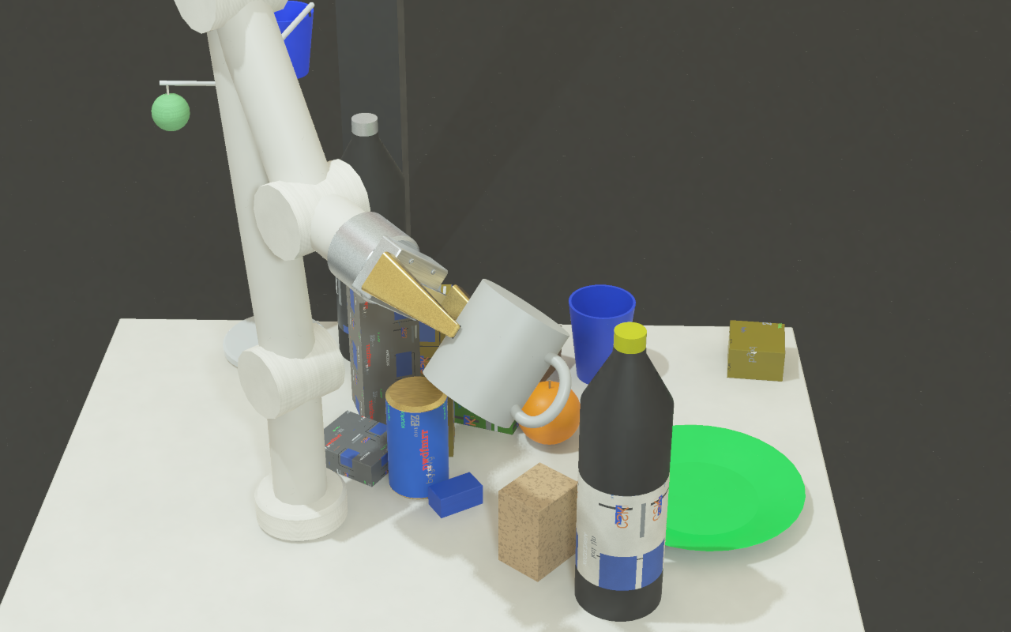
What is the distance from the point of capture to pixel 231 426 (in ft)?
6.373

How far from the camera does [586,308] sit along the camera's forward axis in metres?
2.025

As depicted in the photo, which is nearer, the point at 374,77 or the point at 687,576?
the point at 687,576

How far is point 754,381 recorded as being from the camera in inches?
79.80

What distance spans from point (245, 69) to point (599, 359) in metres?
0.645

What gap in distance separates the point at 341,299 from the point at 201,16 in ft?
1.884

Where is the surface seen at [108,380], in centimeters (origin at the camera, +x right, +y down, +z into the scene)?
(-47.9, 7.8, 202.5)

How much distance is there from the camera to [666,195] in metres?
3.905

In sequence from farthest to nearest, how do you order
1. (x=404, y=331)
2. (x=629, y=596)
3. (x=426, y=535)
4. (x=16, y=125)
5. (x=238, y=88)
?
(x=16, y=125)
(x=404, y=331)
(x=426, y=535)
(x=629, y=596)
(x=238, y=88)

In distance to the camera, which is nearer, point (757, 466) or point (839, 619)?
point (839, 619)

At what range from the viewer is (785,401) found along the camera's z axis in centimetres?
198.9

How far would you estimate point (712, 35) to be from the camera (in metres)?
4.754

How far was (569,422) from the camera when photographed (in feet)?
6.172

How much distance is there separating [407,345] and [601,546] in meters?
0.396

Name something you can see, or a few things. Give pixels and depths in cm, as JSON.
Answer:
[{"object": "box", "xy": [756, 351], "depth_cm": 200.8}]

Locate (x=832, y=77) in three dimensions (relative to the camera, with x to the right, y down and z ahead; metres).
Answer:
(0.877, -0.638, 4.496)

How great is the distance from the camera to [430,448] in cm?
179.0

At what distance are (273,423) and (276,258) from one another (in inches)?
7.49
